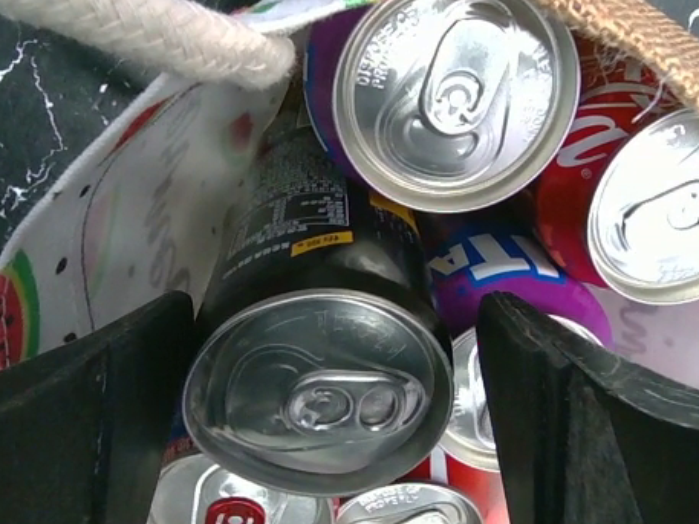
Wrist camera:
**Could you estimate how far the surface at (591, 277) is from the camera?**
158 mm

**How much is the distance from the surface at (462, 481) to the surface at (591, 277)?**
78 mm

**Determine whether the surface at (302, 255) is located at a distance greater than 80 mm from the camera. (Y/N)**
Y

